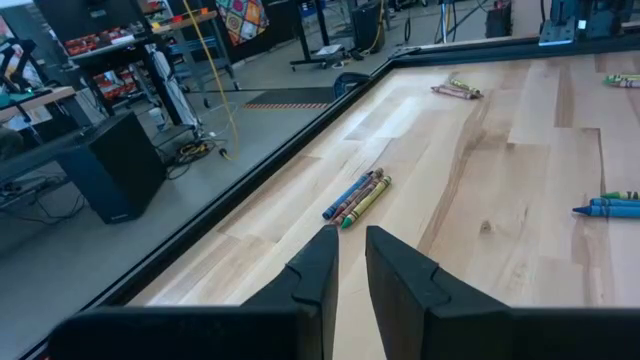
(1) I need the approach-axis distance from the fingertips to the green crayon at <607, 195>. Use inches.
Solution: Roughly 6.2 inches ahead of the tips.
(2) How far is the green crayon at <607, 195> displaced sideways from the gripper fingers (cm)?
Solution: From here, 23.2 centimetres right.
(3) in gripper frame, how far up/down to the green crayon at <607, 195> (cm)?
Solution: The gripper should go 4.8 centimetres down.
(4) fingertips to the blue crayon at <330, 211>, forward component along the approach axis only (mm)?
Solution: Roughly 215 millimetres.
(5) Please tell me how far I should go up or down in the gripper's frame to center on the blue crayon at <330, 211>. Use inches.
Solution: Move 3.5 inches down.
